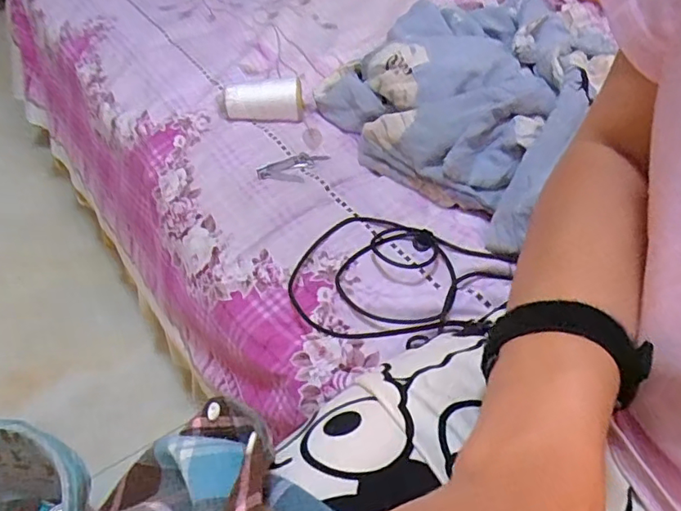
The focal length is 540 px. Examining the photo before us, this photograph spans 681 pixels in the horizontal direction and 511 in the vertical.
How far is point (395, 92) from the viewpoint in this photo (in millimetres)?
696

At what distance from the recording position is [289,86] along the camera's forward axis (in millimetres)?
769

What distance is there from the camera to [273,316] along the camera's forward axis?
58.6cm

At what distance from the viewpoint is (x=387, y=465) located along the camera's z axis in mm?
279

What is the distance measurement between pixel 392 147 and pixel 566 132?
0.20 meters

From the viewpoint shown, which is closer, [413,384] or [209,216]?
[413,384]

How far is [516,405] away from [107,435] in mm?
880

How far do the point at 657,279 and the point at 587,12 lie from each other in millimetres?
1020

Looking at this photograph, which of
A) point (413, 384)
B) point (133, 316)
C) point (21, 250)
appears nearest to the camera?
point (413, 384)

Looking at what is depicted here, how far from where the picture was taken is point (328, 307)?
22.78 inches

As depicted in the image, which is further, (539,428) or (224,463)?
(224,463)

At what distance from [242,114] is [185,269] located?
23.6cm

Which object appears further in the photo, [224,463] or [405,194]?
[405,194]

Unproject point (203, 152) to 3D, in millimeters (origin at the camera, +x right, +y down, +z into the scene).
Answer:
(-182, -138, 718)

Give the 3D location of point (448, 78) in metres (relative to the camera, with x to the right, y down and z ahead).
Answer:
(0.135, -0.222, 0.671)

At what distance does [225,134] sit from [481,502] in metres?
0.63

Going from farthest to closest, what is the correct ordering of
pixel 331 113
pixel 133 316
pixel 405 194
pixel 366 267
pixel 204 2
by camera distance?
1. pixel 133 316
2. pixel 204 2
3. pixel 331 113
4. pixel 405 194
5. pixel 366 267

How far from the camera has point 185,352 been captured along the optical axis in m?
0.79

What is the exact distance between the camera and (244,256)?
2.074 feet

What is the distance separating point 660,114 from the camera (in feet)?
0.86

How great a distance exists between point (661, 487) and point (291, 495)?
0.21m

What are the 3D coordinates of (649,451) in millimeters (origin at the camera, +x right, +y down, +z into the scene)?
(175, 111, 304)

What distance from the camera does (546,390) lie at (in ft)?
0.75
